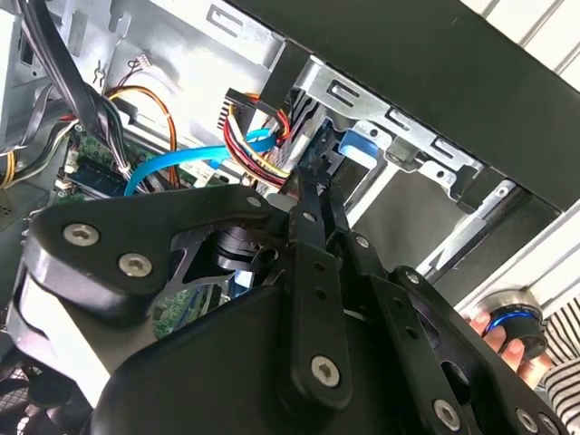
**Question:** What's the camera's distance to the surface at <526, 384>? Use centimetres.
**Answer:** I'd estimate 9 centimetres.

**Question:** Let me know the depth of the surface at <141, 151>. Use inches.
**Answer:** Roughly 12 inches.

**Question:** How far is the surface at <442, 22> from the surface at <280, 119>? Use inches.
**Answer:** roughly 4 inches

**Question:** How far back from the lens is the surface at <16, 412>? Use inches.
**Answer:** It's 12 inches away.

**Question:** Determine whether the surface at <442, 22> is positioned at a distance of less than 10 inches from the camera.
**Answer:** yep

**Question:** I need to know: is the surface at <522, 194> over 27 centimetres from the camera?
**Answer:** nope

